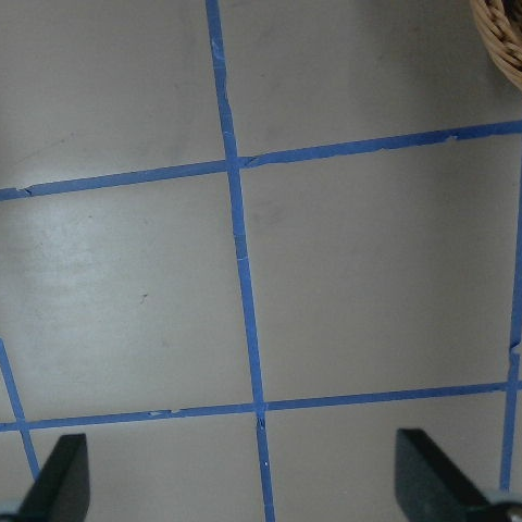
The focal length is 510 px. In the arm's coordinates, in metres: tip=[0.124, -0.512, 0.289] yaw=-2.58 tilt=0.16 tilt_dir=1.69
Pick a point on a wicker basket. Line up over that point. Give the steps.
Wicker basket: at (509, 29)
Where the gripper would land: (238, 241)
Error right in the picture ≈ 0.171 m
Error up in the picture ≈ 0.154 m
Picture right, in the arm's axes = (cos(yaw), sin(yaw)) = (cos(-2.58), sin(-2.58)) = (-0.846, -0.533)
Picture up, in the arm's axes = (-sin(yaw), cos(yaw)) = (0.533, -0.846)
Move = error right * picture right + error up * picture up = 0.171 * (-0.846, -0.533) + 0.154 * (0.533, -0.846) = (-0.063, -0.221) m
Goal = tip + move = (0.124, -0.512) + (-0.063, -0.221) = (0.061, -0.733) m
Distance to move = sqrt((-0.063)^2 + (-0.221)^2) = 0.230 m
Lined up before the move (within 0.02 m)? 0.230 >= 0.02, so no
